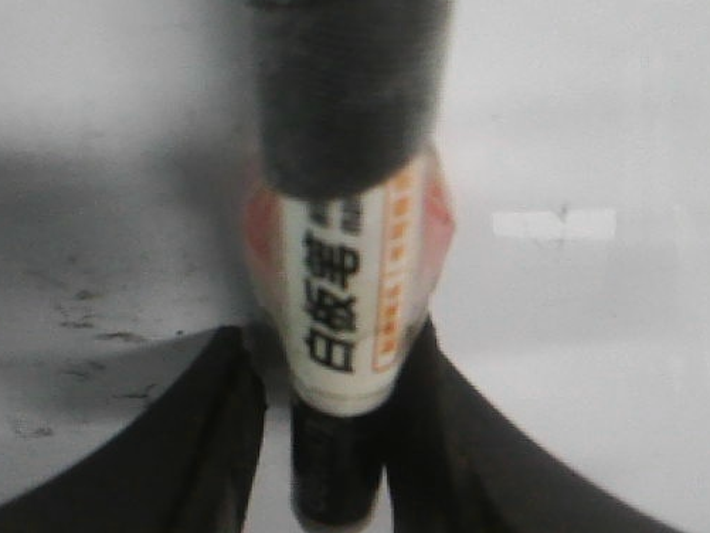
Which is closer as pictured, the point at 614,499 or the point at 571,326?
the point at 614,499

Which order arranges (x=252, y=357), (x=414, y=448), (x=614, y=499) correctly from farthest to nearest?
(x=252, y=357) > (x=414, y=448) > (x=614, y=499)

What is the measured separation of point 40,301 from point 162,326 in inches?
0.77

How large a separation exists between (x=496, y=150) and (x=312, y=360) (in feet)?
0.129

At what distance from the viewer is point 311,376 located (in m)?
0.092

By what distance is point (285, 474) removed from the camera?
0.149 metres

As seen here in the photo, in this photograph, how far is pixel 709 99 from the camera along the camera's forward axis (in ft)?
0.315

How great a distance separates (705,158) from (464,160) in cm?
3.5

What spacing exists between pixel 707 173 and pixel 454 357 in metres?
0.052

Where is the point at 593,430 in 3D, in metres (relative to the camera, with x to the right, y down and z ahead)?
(0.048, 0.033, 0.148)

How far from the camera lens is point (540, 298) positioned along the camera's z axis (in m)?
0.120

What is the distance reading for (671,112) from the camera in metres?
0.097

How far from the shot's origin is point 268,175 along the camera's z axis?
0.259 feet

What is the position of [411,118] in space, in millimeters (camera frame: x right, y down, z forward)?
(6, -16, 74)

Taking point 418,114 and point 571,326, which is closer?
point 418,114

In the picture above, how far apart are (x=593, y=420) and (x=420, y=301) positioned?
70mm

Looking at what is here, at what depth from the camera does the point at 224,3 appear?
81 mm

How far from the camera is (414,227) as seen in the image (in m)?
0.082

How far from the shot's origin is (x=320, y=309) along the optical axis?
0.084 m

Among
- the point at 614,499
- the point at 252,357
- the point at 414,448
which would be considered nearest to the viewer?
the point at 614,499

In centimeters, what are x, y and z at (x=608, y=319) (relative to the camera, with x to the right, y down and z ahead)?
(4.4, 0.9, 12.5)

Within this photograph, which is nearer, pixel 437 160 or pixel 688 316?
pixel 437 160

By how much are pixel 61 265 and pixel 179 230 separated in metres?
0.020
